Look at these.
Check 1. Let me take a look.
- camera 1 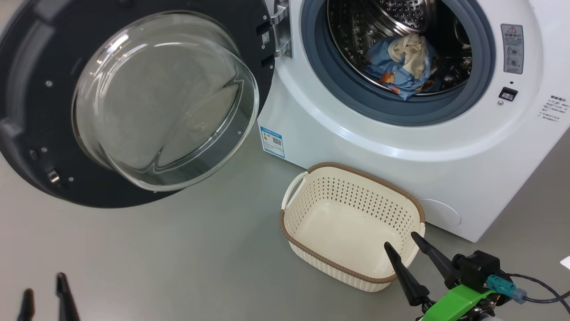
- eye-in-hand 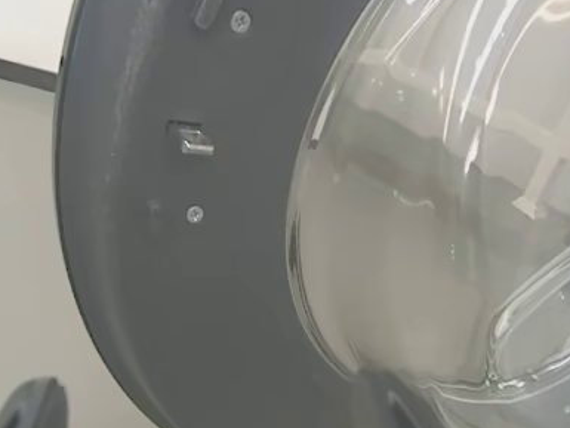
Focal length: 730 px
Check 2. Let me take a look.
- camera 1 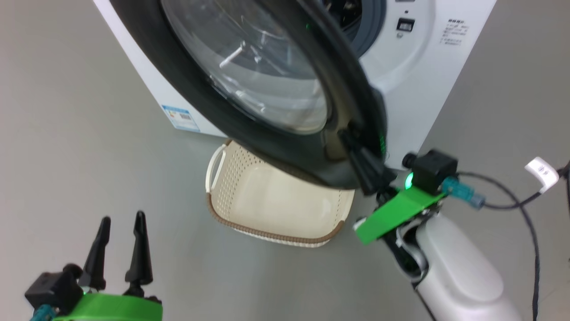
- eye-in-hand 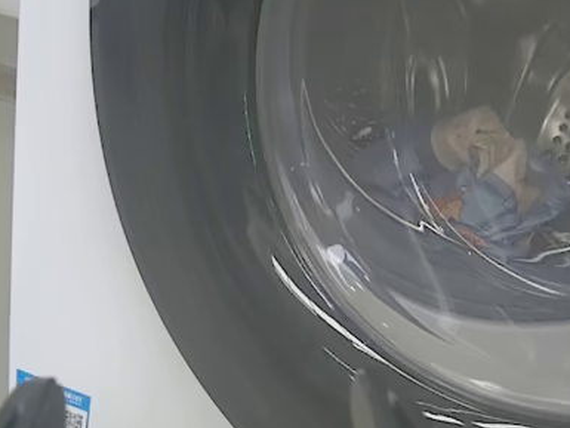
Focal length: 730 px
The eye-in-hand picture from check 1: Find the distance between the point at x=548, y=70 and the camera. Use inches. 11.2
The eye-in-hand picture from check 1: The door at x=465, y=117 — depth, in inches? 11.2
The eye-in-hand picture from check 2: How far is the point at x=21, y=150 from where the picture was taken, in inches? 18.0
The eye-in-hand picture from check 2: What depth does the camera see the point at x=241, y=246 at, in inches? 16.7
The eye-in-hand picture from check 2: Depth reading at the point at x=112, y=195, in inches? 17.8
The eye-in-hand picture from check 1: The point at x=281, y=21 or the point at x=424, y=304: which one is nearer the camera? point at x=281, y=21
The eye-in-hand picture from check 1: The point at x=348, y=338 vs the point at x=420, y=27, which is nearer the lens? point at x=420, y=27
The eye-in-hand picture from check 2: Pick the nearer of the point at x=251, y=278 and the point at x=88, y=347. point at x=251, y=278
